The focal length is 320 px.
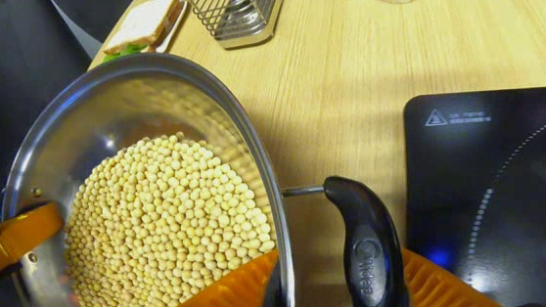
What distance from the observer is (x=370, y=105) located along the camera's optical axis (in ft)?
0.788

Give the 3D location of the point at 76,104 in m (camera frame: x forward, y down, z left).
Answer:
(0.218, -0.038, 0.163)

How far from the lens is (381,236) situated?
107 millimetres

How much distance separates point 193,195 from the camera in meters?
0.215

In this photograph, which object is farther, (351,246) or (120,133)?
(120,133)

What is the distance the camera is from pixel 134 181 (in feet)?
0.771

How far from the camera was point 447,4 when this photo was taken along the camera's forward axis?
0.250m

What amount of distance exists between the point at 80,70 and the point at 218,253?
0.803 m

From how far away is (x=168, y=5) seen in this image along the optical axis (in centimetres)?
39.1

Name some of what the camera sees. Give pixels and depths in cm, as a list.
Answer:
- round stainless-steel pot (141, 184): 23.2 cm

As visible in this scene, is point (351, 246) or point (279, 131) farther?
point (279, 131)

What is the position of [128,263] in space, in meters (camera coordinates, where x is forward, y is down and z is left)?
(0.209, 0.097, 0.113)

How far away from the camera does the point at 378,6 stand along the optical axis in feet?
0.931

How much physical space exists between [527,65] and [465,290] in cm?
23.1

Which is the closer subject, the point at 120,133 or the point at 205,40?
the point at 120,133

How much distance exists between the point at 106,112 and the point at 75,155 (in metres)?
0.058

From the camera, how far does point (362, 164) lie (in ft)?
0.732

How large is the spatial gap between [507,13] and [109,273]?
17.78 inches
